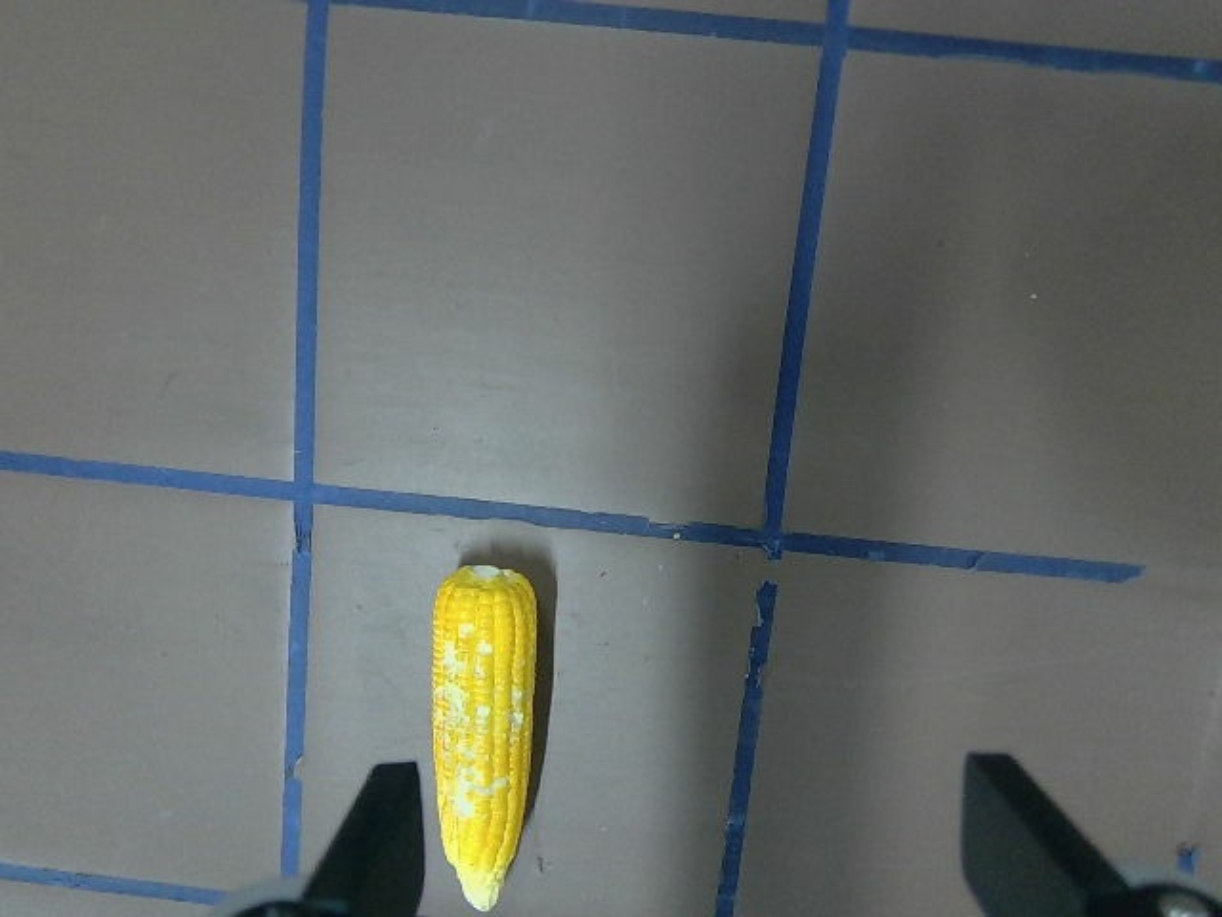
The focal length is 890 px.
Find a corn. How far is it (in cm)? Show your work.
Position in the image: (485, 621)
Edges: (435, 736), (530, 740)
Size in pixels = √((530 − 435)² + (740 − 736)²) = 95 px
True size ≈ 4.6 cm
Depth = focal length × true size / size in pixels = 890 × 4.6 / 95 = 43.1 cm
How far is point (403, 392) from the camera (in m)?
0.440
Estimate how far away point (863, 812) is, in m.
0.471
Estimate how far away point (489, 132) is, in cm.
41.6
